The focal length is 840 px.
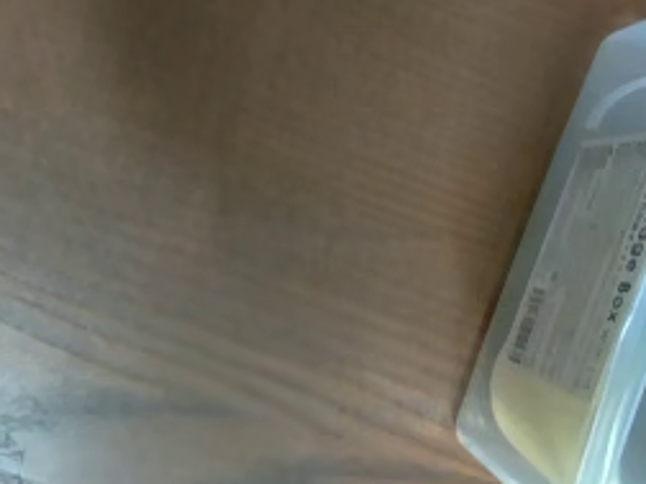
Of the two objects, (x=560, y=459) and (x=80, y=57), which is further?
(x=80, y=57)

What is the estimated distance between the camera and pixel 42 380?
0.278 m

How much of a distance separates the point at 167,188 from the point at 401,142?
8.5 centimetres

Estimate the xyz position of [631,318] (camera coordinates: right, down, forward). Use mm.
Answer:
(75, 19, 222)

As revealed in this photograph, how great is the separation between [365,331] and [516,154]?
3.34 inches

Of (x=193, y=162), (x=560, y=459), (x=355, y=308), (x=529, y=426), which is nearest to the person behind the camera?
(x=560, y=459)

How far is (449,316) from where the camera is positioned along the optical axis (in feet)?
1.043

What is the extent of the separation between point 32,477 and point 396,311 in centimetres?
14.3

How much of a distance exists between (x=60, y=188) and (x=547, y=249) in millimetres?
171

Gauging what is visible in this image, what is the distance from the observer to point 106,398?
11.20 inches

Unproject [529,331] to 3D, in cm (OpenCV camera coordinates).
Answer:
(6.7, 3.0, 29.4)

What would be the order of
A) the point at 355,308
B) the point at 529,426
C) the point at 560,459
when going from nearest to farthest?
the point at 560,459 < the point at 529,426 < the point at 355,308

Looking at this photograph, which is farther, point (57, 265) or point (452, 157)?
point (452, 157)

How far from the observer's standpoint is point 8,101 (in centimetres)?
26.8

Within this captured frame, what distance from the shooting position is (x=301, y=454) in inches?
12.04

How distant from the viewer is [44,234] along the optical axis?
0.275 metres

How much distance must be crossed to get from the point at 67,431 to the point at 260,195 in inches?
4.21

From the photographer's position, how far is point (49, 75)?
0.271 meters

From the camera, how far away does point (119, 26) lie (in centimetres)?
27.7

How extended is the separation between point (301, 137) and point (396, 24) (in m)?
0.052

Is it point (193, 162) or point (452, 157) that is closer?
point (193, 162)

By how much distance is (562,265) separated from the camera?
0.295 metres

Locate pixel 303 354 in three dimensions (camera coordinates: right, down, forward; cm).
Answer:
(-0.8, 4.1, 30.3)
